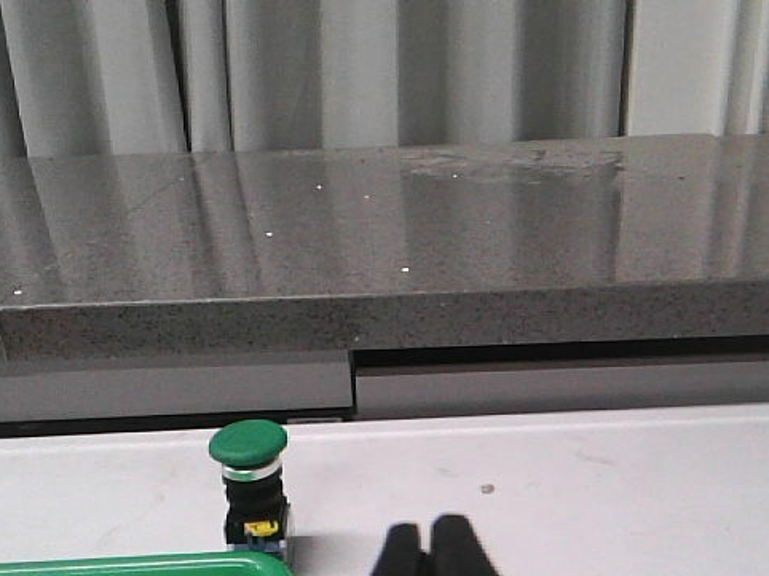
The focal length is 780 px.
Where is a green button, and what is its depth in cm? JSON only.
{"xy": [246, 442], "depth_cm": 38.5}
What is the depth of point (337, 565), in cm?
41.5
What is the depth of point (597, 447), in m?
0.516
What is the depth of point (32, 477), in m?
0.508
